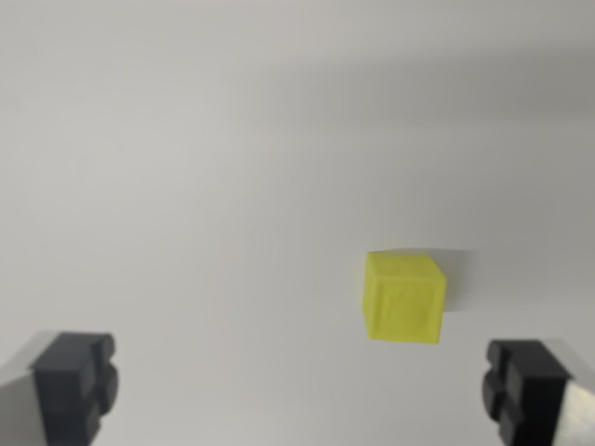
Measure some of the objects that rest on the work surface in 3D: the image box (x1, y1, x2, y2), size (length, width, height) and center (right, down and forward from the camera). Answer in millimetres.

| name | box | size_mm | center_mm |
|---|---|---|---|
| yellow cube | [363, 253, 446, 344] | [59, 58, 50] | [82, 57, 380] |

